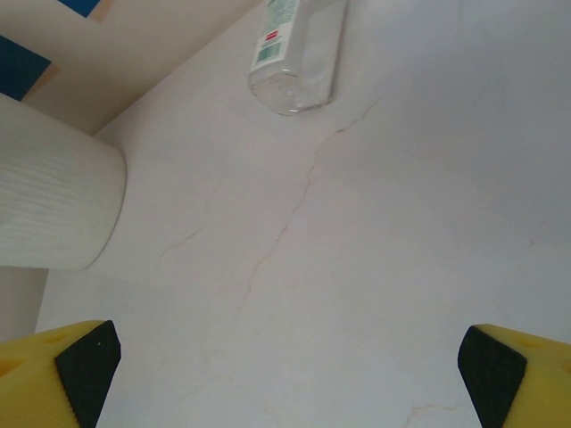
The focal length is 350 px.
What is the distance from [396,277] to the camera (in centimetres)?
23.4

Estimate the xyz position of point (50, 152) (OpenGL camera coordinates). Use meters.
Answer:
(-0.310, 0.082, -0.461)

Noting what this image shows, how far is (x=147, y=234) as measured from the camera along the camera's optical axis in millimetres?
462

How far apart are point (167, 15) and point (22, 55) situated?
9.98 inches

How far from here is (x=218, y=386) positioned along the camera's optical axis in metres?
0.311

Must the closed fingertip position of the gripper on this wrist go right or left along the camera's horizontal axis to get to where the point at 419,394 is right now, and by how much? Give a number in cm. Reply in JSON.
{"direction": "right", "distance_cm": 7.9}

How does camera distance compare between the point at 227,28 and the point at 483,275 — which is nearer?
the point at 483,275

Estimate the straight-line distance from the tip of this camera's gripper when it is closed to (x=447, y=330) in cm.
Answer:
15.1

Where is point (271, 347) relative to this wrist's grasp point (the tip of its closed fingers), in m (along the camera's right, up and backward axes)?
(-0.011, -0.075, -0.191)

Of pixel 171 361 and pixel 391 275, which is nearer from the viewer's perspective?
pixel 391 275

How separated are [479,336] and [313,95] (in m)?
0.250

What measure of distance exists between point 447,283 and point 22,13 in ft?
1.963

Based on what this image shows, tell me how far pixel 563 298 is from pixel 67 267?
0.605 m

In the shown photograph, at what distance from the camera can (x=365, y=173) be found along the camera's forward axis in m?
0.271

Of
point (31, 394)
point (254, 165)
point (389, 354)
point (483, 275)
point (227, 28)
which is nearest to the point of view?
point (31, 394)

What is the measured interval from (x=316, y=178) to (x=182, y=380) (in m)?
0.237

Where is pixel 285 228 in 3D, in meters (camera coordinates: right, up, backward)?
(0.001, -0.013, -0.309)

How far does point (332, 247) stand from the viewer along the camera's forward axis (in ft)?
0.896

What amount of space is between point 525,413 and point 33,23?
25.20 inches

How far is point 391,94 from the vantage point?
275mm

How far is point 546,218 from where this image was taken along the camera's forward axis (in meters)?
0.189

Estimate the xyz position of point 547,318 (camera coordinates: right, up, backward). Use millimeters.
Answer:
(135, -54, -178)

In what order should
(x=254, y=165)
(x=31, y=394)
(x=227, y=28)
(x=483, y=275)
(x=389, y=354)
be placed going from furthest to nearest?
(x=227, y=28) > (x=254, y=165) > (x=389, y=354) > (x=483, y=275) > (x=31, y=394)

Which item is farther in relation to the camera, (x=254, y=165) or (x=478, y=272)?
(x=254, y=165)

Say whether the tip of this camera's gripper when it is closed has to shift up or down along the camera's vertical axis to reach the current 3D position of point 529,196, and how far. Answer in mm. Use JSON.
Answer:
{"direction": "up", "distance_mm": 44}

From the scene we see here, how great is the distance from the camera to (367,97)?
0.289 m

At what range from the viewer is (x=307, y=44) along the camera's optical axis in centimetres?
29.7
